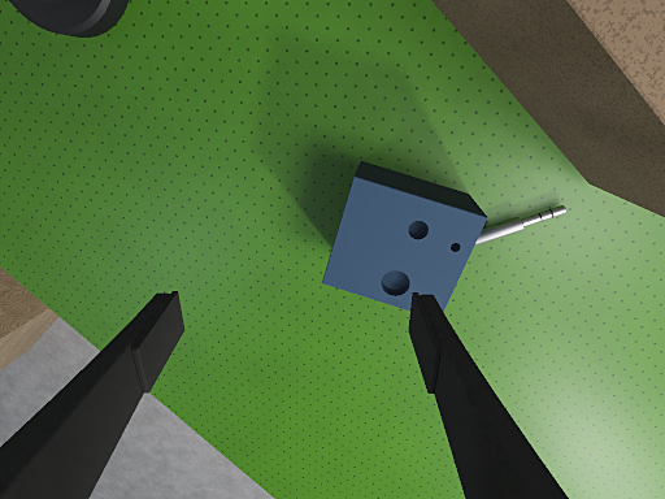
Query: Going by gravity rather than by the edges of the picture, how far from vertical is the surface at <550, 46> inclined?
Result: 0 degrees
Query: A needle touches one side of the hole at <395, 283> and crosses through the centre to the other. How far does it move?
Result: 1.9 cm
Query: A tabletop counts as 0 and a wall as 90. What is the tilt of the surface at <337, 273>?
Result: 0 degrees
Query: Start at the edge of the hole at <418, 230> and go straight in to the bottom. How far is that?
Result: 0.9 cm
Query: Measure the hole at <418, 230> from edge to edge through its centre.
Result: 1.2 cm
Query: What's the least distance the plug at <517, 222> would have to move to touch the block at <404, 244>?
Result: 0.8 cm
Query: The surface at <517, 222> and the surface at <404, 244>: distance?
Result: 9.5 cm
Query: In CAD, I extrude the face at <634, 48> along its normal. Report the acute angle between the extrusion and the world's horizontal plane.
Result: 90 degrees
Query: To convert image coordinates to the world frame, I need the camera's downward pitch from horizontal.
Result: 67 degrees
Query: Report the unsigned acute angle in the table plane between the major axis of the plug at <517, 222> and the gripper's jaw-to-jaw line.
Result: 24 degrees
